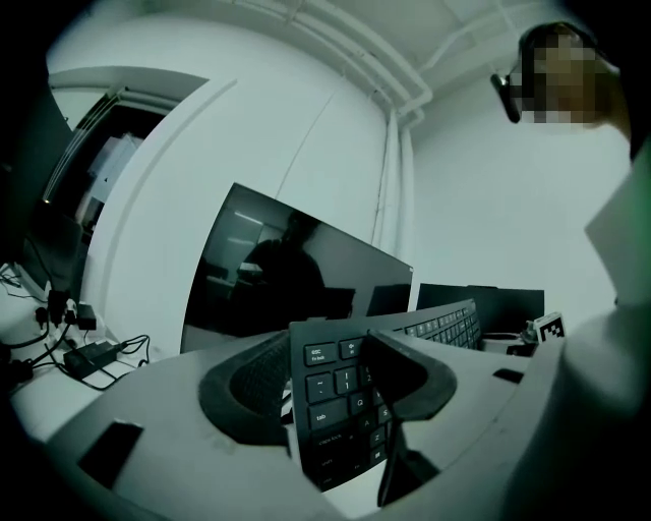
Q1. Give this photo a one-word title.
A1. Keyboard

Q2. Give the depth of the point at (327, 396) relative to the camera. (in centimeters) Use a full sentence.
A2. The distance from the camera to the point at (327, 396) is 7.4 cm.

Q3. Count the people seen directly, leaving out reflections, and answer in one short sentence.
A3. There is one person, at the upper right.

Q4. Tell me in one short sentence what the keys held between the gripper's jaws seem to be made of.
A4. They seem to be made of black plastic.

